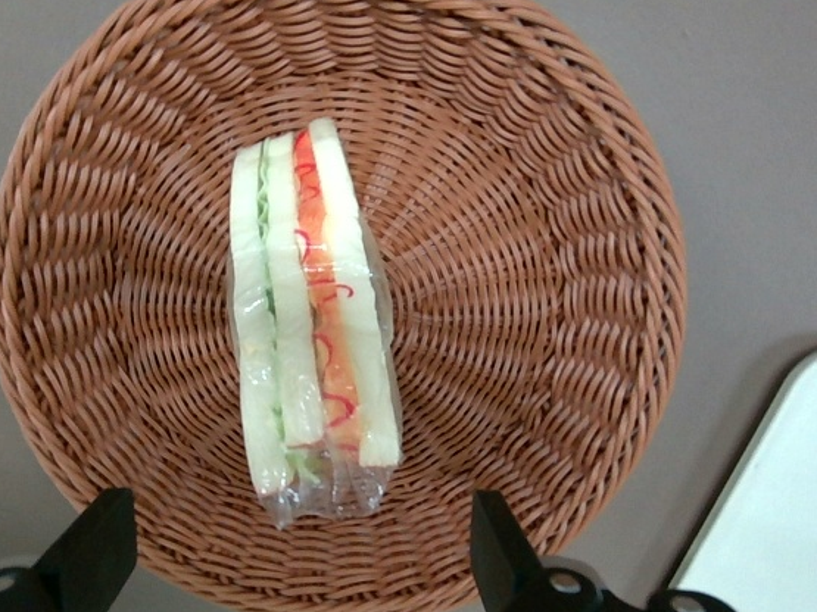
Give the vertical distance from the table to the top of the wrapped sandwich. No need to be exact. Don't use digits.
thirteen centimetres
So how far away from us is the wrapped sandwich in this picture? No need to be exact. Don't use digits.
nineteen centimetres
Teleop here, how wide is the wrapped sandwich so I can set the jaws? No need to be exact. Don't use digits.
five centimetres
